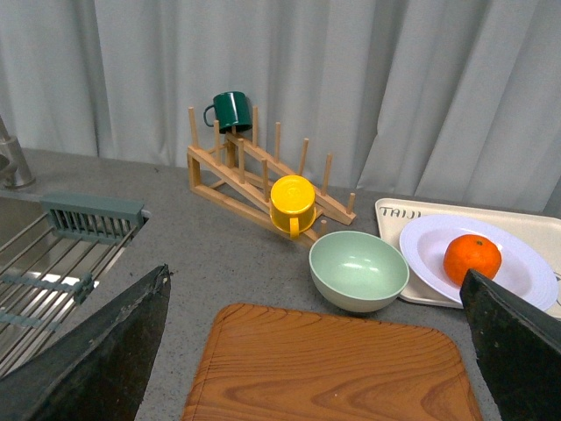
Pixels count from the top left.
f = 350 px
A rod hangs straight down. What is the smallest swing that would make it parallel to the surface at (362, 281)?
80 deg

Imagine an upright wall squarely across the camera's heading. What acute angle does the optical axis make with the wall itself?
57 deg

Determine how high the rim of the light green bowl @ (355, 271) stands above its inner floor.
5cm

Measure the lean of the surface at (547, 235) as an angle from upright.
89 deg

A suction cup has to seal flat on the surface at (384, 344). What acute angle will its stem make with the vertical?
1 deg

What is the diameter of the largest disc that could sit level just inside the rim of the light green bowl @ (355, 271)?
13cm

